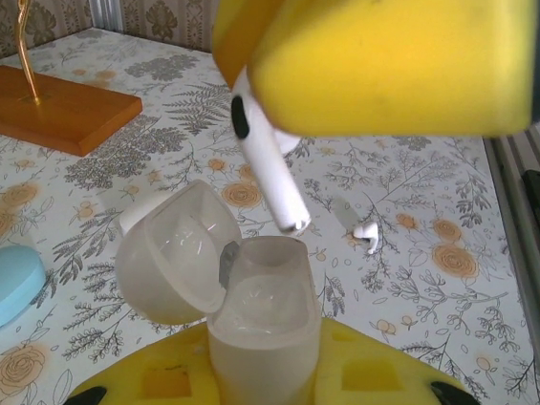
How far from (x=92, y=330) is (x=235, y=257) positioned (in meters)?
0.203

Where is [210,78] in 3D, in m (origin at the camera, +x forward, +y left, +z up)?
(0.577, 0.092, 0.192)

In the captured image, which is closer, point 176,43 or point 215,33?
point 215,33

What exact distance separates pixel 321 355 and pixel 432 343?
231 mm

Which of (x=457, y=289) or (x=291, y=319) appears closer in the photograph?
(x=291, y=319)

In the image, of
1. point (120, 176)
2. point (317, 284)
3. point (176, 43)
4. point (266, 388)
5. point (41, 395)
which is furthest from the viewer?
point (176, 43)

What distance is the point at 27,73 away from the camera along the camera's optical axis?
1.356 ft

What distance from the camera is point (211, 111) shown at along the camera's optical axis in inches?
19.42

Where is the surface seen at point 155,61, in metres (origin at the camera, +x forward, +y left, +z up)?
(0.608, 0.189, 0.232)

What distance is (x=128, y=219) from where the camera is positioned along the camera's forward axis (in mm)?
295

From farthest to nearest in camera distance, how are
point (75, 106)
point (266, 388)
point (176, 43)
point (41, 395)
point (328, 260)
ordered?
point (176, 43) → point (75, 106) → point (328, 260) → point (41, 395) → point (266, 388)

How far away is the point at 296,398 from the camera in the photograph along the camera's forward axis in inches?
2.53

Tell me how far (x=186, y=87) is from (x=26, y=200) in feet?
0.951

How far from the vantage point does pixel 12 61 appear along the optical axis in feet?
1.805

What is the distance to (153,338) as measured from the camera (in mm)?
242

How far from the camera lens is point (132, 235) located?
2.50 inches

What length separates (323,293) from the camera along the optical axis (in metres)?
0.286

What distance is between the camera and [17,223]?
0.994 ft

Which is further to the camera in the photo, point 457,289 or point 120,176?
point 120,176

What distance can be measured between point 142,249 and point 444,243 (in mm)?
342

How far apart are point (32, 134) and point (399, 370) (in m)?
0.435

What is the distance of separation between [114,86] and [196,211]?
50.8 cm

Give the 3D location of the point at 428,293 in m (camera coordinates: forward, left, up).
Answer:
(0.298, -0.126, -0.073)
